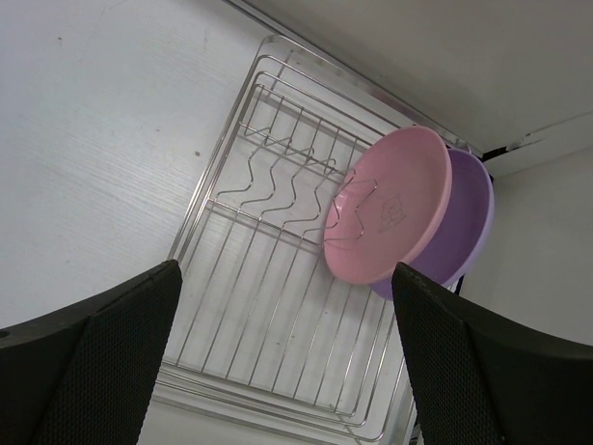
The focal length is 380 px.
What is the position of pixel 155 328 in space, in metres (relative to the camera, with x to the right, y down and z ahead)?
(-0.046, 0.035, 0.124)

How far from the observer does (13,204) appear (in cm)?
41.7

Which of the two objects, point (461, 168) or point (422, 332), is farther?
point (461, 168)

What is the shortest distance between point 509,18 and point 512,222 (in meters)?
0.320

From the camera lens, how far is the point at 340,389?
1.672 ft

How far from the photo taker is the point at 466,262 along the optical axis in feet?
1.209

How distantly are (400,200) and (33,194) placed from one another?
418 mm

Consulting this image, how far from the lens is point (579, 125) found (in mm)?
508

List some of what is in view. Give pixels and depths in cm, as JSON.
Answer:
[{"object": "dish rack", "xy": [233, 208], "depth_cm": 48.1}]

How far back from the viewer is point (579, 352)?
6.1cm

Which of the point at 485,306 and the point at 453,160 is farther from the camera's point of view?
the point at 485,306

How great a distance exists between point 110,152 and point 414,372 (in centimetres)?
44.6

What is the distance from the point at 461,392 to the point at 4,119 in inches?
20.57

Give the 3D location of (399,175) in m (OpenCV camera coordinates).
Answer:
(0.124, -0.057, 0.453)

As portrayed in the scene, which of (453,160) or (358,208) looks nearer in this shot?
(453,160)

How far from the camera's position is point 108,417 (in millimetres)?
95

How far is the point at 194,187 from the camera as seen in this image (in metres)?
0.483

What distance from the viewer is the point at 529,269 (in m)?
0.546
